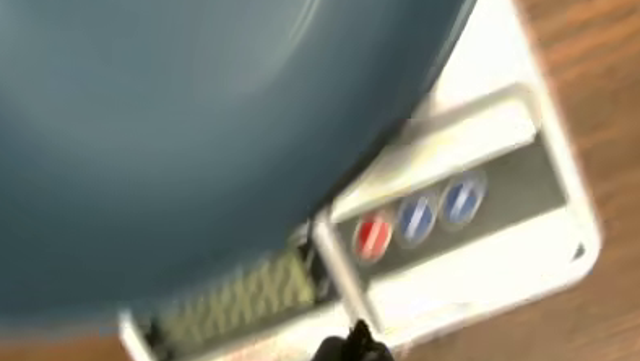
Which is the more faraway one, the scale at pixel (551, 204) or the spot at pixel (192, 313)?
The spot at pixel (192, 313).

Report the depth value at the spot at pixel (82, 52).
16.5 cm.

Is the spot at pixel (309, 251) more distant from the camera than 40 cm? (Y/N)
N.

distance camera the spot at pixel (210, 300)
17.2 cm.

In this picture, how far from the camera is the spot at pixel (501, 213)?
15.3 cm.

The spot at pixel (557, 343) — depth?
17.0 cm.

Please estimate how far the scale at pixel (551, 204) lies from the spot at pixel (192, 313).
11.7 cm.

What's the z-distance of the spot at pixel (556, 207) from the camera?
15.1 cm.

